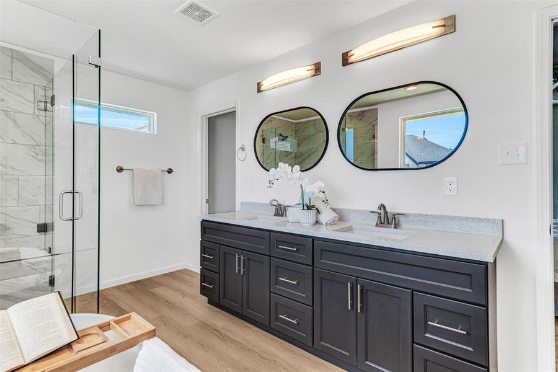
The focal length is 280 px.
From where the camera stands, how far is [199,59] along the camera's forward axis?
3010 mm

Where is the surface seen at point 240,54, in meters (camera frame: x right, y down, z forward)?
(-0.40, -1.34, 2.90)

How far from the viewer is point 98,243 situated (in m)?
2.23

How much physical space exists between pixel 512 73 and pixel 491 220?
88cm

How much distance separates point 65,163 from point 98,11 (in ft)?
3.91

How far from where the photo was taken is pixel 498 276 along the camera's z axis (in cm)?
172

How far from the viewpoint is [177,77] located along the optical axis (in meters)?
3.54

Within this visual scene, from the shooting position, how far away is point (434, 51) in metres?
1.96

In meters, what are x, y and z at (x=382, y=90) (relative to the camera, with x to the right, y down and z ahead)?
(0.80, -0.73, 2.20)

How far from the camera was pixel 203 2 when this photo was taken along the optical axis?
2064 millimetres

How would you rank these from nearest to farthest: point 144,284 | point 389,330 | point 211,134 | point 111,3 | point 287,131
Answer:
point 389,330
point 111,3
point 287,131
point 144,284
point 211,134

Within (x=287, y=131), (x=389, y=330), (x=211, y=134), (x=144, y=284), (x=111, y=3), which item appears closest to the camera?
(x=389, y=330)

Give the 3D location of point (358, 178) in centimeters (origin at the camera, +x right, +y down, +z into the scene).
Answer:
(66, -6, 235)

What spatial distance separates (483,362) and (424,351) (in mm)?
257

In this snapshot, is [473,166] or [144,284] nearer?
[473,166]

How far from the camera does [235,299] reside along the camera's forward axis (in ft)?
8.32

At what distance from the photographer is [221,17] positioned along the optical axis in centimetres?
224

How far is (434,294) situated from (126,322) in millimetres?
1487

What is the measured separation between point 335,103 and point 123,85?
103 inches

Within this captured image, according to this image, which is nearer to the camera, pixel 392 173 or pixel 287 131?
pixel 392 173

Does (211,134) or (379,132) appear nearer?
(379,132)

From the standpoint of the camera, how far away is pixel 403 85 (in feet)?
6.90

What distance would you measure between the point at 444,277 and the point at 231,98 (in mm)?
2898
